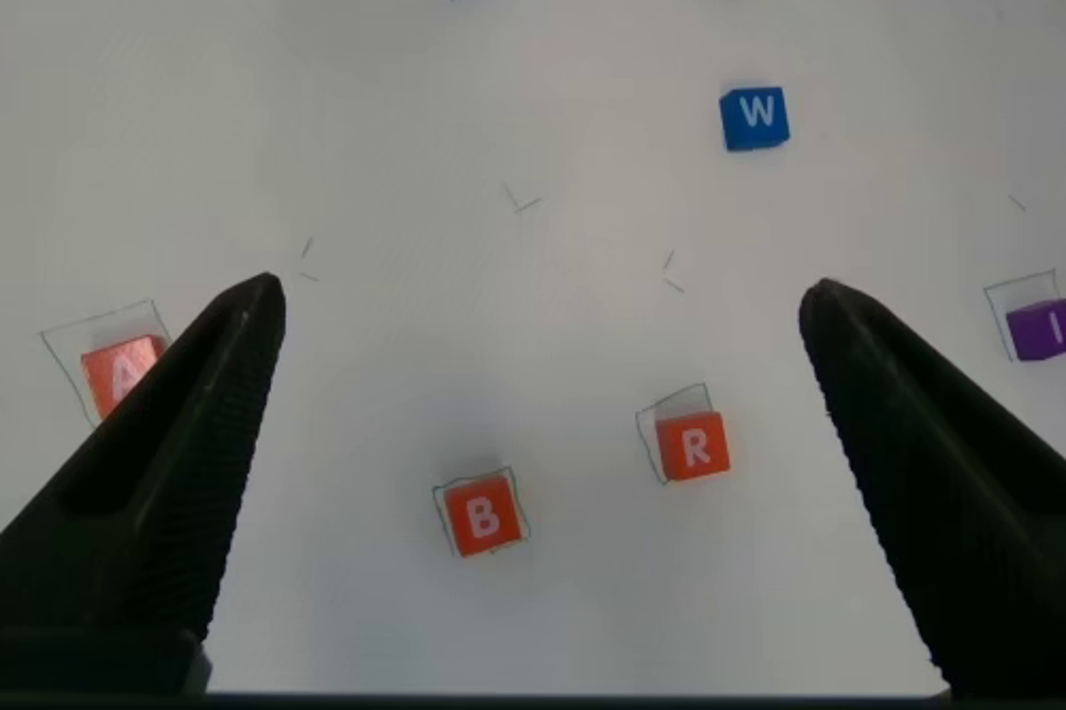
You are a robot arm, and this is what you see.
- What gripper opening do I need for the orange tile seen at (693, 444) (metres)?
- 0.032 m
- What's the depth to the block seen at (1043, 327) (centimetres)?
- 38.6 cm
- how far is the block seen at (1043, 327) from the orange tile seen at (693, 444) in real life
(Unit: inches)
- 8.9 in
